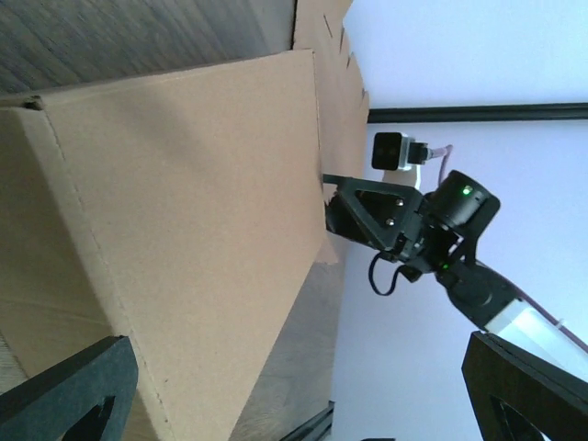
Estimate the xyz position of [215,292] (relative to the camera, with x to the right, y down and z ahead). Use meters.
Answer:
(-0.039, 0.032, 0.169)

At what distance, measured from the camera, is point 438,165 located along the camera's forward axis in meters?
0.906

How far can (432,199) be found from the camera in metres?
0.416

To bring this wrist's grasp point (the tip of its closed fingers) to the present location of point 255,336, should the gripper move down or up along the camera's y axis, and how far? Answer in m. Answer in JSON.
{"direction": "down", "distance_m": 0.034}

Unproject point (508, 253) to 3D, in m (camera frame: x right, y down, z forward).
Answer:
(0.475, 0.066, 0.804)

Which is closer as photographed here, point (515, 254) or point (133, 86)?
point (133, 86)

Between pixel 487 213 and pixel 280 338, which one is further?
pixel 280 338

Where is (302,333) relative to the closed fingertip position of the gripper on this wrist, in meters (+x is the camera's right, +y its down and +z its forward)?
(0.007, 0.128, 0.442)

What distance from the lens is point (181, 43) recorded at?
0.755 feet

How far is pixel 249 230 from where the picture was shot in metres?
0.202

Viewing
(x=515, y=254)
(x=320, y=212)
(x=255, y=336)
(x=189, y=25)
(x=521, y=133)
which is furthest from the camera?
(x=521, y=133)

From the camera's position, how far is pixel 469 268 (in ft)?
1.300

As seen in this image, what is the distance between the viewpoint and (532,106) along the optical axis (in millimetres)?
860

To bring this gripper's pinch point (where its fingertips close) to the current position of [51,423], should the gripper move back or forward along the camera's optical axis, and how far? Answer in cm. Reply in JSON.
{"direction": "back", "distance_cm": 2.5}

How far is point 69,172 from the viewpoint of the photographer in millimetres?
94

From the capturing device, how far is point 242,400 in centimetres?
20.3

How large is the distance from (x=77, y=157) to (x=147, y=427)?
10.1 cm

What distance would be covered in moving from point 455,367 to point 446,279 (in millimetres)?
463

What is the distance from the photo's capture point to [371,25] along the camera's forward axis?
28.21 inches

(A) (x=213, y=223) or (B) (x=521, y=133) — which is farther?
(B) (x=521, y=133)

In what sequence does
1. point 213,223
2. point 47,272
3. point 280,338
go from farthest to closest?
point 280,338
point 213,223
point 47,272

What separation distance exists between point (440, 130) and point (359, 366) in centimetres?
62.5

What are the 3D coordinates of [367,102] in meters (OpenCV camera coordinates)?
(0.179, -0.314, 0.930)

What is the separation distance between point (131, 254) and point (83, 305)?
0.81 inches

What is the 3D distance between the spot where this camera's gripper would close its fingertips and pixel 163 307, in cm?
6.4

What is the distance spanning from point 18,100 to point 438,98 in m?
0.964

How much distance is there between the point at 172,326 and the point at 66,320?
0.036 metres
